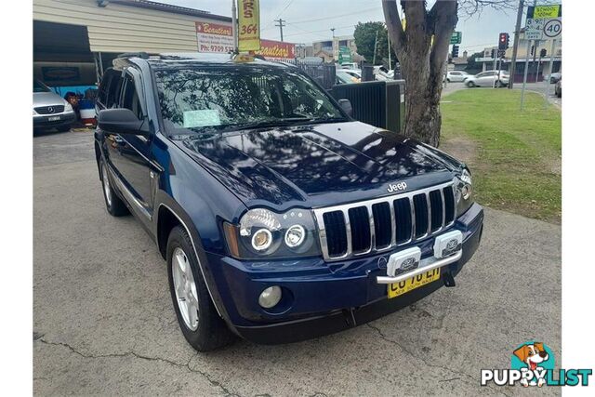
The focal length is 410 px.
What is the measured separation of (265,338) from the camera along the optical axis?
221cm

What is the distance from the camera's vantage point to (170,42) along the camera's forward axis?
1584 centimetres

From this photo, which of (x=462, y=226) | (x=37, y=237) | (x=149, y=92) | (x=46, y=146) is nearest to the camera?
(x=462, y=226)

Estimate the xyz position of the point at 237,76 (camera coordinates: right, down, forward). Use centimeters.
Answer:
(-53, -107, 363)

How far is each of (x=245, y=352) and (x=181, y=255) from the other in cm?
76

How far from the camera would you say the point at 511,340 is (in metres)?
2.77

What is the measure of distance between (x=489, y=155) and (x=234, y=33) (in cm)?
597

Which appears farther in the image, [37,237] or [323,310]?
[37,237]

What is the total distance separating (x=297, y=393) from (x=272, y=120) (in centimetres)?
207

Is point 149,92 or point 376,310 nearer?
point 376,310

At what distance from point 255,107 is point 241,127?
1.20 ft

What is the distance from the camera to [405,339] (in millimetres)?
2805

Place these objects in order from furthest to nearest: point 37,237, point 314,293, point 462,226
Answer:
1. point 37,237
2. point 462,226
3. point 314,293

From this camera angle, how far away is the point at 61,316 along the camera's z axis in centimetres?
320

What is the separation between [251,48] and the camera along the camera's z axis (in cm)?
850

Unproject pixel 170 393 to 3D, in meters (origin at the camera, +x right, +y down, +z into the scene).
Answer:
(-0.73, 1.12, 2.38)

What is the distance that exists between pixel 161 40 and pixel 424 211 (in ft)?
50.8

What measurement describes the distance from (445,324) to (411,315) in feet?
0.80

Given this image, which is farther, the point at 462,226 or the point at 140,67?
the point at 140,67

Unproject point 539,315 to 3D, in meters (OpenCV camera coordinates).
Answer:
(1.78, 0.86, 3.04)

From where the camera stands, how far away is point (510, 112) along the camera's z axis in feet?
48.2

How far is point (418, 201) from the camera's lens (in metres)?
2.52

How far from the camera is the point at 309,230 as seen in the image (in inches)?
85.3
